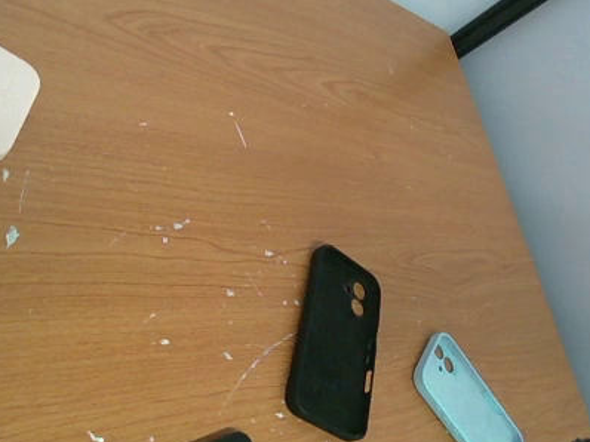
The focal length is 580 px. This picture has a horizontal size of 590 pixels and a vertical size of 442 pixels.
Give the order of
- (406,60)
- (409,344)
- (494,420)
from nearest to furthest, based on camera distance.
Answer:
1. (409,344)
2. (494,420)
3. (406,60)

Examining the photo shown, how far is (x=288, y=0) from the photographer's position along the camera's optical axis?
62.9cm

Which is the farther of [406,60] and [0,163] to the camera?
[406,60]

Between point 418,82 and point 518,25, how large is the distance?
24.6 cm

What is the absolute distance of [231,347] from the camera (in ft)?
1.278

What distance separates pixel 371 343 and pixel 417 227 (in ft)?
0.598

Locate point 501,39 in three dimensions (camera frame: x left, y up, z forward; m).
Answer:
(-0.317, 0.278, 0.920)

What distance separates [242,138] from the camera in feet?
1.591

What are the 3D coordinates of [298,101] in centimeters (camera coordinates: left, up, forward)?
(-0.3, 11.3, 56.5)

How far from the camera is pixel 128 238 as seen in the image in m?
0.369

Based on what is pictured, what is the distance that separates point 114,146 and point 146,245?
0.238ft

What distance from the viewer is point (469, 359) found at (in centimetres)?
58.8

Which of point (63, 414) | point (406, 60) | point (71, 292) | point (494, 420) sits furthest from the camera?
point (406, 60)

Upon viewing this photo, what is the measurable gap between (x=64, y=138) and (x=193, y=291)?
12.8cm

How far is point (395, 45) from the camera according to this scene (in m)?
0.769

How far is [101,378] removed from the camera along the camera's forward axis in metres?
0.318

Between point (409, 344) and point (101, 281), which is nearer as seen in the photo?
point (101, 281)

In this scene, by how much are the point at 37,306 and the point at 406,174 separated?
0.444m

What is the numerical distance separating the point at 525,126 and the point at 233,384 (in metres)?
0.670

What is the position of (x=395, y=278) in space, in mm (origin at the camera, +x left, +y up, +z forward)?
(-95, -55, 557)

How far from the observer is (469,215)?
2.358 ft

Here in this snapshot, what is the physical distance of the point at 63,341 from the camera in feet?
1.022

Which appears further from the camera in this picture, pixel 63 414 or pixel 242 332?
pixel 242 332
